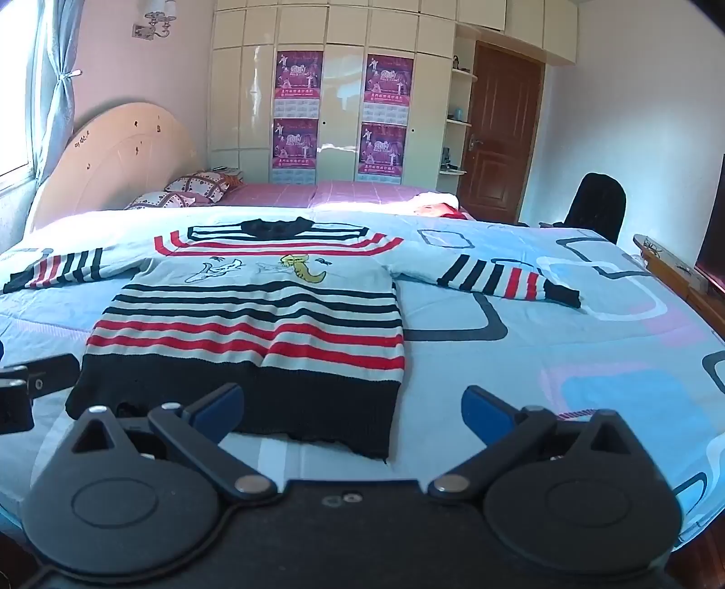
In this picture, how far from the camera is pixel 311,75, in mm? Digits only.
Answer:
2289
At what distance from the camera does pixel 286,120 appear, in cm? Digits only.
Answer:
249.6
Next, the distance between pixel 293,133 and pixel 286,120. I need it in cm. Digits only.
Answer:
14.0
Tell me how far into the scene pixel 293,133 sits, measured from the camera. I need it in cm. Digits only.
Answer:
256.7
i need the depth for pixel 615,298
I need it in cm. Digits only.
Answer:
54.3
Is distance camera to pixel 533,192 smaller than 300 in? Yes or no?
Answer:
Yes.
